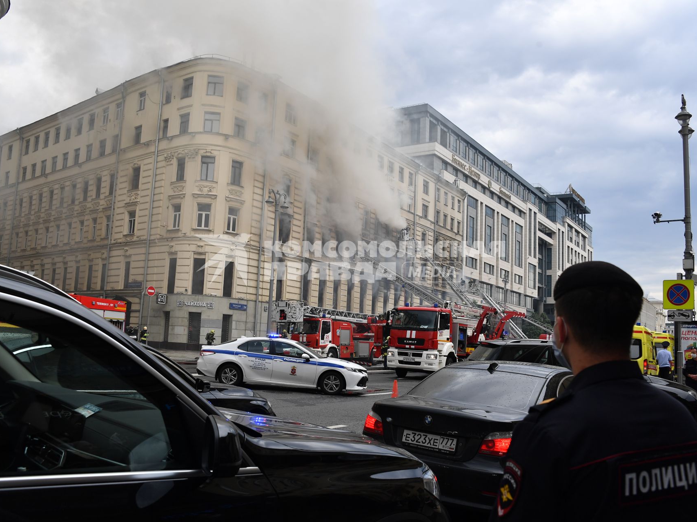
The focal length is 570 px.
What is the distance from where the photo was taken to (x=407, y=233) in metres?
47.2

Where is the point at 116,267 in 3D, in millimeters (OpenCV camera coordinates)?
(-14346, 416, 35319)

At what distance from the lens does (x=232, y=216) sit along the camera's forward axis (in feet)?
112

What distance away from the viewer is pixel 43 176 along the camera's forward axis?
4020 cm

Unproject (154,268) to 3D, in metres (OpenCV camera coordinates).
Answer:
(-11.34, 0.44, 33.41)

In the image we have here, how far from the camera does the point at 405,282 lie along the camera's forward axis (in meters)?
39.2

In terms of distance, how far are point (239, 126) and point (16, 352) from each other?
33.9 meters

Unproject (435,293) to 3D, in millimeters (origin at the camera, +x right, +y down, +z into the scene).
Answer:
(6455, 2425, 42060)

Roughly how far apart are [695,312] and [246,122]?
26.6 m

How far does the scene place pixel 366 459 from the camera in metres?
2.35

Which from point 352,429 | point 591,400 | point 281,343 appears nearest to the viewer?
point 591,400

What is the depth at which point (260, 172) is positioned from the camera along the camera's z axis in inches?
1378

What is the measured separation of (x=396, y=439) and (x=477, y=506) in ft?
2.88

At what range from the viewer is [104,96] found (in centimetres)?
3482

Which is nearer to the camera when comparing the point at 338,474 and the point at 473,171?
the point at 338,474

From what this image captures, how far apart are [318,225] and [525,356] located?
2919cm

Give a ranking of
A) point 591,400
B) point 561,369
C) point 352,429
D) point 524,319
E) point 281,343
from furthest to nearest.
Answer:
point 524,319
point 281,343
point 352,429
point 561,369
point 591,400

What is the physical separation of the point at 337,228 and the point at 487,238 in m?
32.6

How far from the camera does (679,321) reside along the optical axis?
48.1 feet

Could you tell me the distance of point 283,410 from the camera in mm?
10446

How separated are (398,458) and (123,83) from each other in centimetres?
3540

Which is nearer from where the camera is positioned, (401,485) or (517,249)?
(401,485)

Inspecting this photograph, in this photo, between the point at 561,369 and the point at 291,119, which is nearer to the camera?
the point at 561,369
